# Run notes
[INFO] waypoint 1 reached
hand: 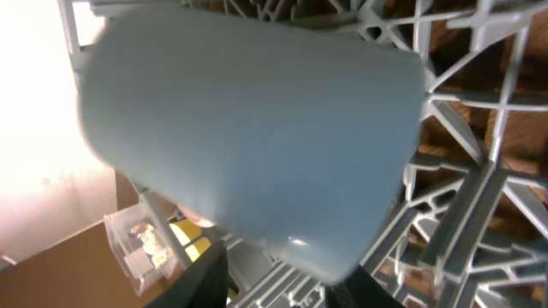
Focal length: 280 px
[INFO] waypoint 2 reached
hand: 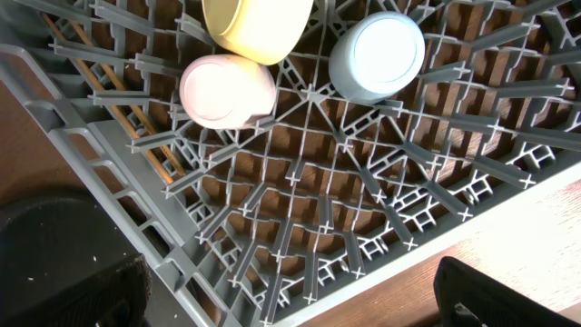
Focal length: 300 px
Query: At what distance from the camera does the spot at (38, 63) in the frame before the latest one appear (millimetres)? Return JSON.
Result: {"result_mm": 460}
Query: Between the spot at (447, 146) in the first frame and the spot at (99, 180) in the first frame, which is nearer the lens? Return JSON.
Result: {"result": "spot at (447, 146) in the first frame"}
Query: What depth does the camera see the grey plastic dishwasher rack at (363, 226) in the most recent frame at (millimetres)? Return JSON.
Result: {"result_mm": 353}
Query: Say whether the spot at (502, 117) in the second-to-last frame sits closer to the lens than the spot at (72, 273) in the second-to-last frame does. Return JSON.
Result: {"result": true}
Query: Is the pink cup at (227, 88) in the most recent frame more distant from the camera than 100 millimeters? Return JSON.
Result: {"result": true}
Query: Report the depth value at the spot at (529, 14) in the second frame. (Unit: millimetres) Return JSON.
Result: {"result_mm": 268}
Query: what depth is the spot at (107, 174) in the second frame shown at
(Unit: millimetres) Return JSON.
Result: {"result_mm": 321}
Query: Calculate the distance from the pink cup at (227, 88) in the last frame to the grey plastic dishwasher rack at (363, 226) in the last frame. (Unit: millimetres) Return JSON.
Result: {"result_mm": 229}
